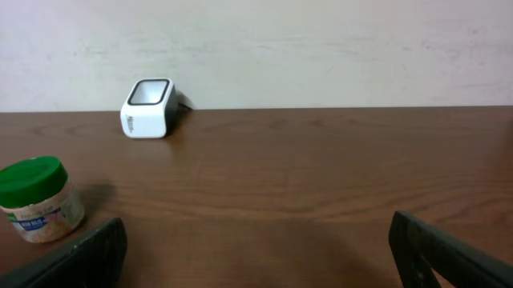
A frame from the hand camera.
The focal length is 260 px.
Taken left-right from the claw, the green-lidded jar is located 23.2 cm to the left.
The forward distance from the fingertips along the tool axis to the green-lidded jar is 15.0 cm.
